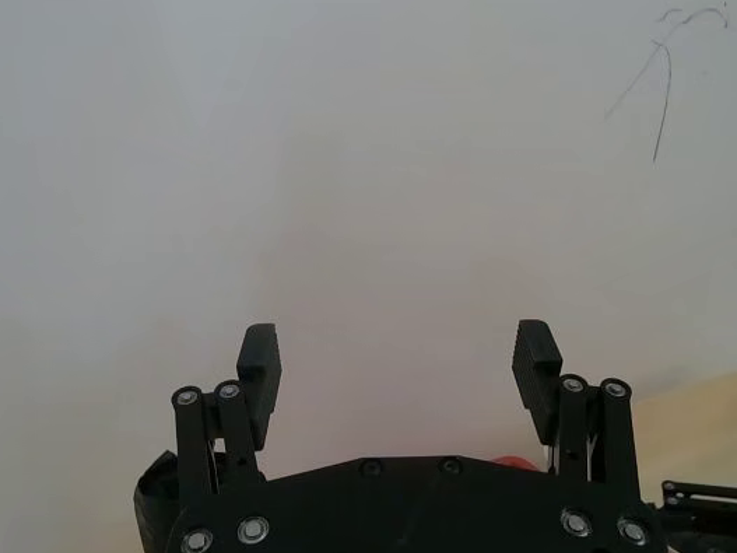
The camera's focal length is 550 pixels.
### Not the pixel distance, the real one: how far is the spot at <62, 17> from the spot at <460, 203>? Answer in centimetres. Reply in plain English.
The vector from the spot at <62, 17> to the spot at <460, 203> has a length of 28.8 cm.

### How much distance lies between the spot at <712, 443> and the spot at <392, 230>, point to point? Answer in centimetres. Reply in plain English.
Straight-line distance, the spot at <712, 443> to the spot at <392, 230>: 50.8 cm.

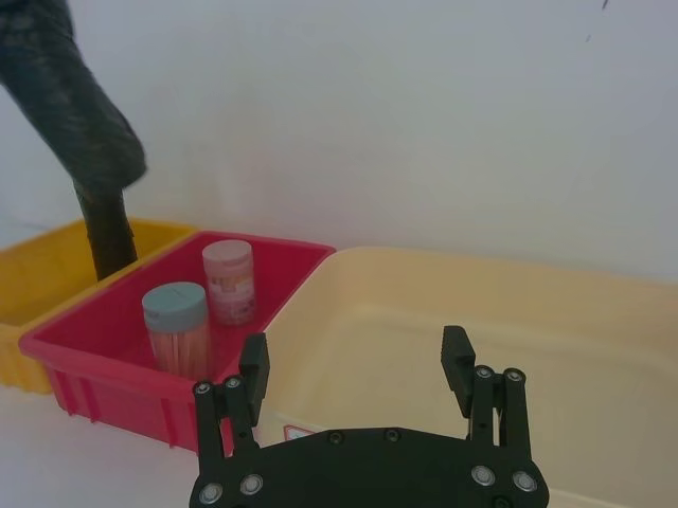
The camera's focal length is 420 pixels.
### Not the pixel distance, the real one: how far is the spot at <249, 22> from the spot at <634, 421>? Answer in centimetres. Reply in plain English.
The vector from the spot at <249, 22> to the spot at <634, 421> has a length of 52.1 cm.

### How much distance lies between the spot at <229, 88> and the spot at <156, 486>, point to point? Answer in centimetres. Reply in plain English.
Straight-line distance, the spot at <229, 88> to the spot at <156, 486>: 41.5 cm.

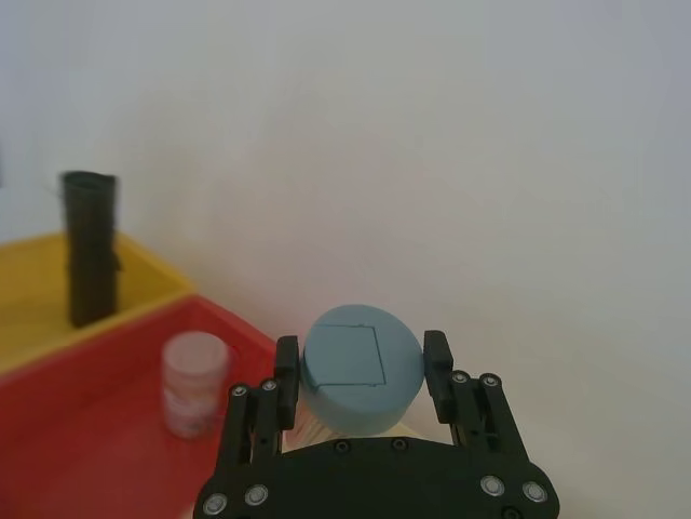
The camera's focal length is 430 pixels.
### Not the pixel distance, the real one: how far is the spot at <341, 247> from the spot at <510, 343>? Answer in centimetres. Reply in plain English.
The vector from the spot at <341, 247> to the spot at <510, 343> has a length of 16.9 cm.

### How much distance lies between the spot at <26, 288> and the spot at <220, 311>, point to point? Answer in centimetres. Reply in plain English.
Straight-line distance, the spot at <26, 288> to the spot at <220, 311>: 23.4 cm.

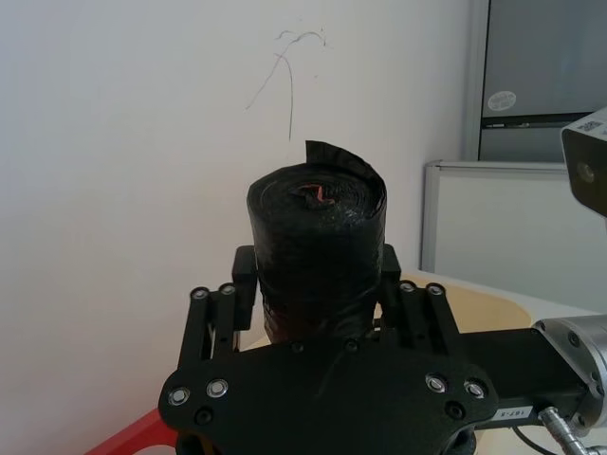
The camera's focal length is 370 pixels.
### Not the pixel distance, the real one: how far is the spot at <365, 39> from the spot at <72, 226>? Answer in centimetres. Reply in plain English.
The vector from the spot at <365, 39> to the spot at <72, 226> has a length of 45.8 cm.

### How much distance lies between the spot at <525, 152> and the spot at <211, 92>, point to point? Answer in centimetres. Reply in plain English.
Straight-line distance, the spot at <525, 152> to the spot at <211, 92>: 73.9 cm.

